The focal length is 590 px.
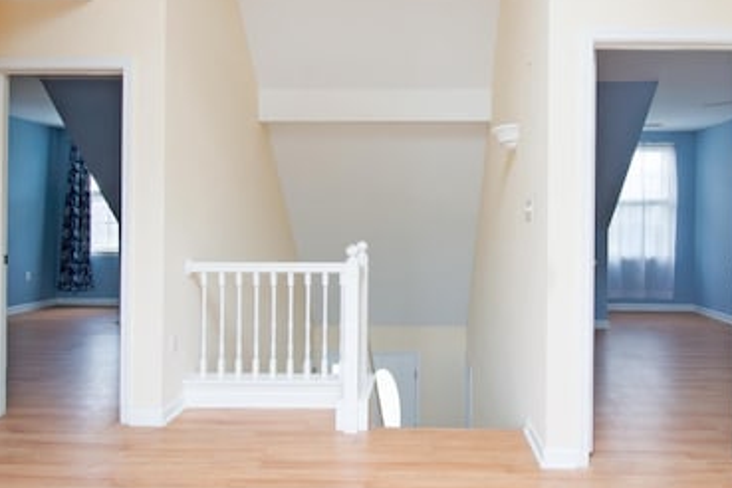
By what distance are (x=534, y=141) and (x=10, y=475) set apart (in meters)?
3.11

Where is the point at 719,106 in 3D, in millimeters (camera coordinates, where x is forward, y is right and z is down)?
(6675, 4311, -1679)

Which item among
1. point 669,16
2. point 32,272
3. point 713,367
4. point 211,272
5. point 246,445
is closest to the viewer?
point 669,16

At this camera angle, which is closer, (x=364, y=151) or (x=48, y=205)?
(x=364, y=151)

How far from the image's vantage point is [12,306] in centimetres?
890

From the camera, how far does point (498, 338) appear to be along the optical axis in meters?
4.57

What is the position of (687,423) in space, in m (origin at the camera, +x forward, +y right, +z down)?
(3.56, 2.04, 1.13)

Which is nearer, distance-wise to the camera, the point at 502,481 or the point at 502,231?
the point at 502,481

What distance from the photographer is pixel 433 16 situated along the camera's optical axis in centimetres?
455

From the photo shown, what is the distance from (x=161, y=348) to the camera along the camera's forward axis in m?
3.69

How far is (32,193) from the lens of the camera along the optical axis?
9329 millimetres

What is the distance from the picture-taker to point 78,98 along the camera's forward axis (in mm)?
5039

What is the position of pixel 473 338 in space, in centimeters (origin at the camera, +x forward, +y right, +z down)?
(641, 120, 102)

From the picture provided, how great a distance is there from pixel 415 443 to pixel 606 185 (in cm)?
414

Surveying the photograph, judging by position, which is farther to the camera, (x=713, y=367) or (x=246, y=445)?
(x=713, y=367)

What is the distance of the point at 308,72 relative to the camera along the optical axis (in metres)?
4.99

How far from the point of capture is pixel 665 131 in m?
8.66

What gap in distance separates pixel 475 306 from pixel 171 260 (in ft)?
11.4

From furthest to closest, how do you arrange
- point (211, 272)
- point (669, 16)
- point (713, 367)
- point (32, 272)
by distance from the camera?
point (32, 272) → point (713, 367) → point (211, 272) → point (669, 16)

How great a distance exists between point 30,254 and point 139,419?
6666 mm

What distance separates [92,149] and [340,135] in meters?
2.08

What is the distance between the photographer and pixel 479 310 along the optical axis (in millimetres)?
5919

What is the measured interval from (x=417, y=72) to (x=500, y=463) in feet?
10.4
